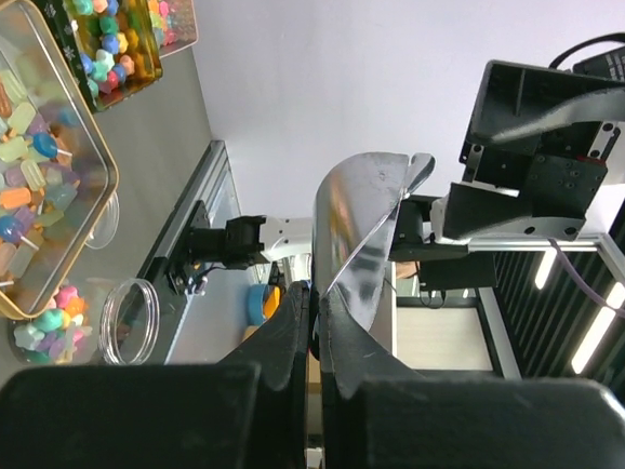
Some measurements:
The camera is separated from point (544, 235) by 32.1 centimeters.
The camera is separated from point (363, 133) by 91.6 centimeters.
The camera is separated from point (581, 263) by 321.0 centimeters.
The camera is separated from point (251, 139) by 95.0 centimeters.
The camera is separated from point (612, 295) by 280.9 centimeters.
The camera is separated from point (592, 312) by 309.1 centimeters.
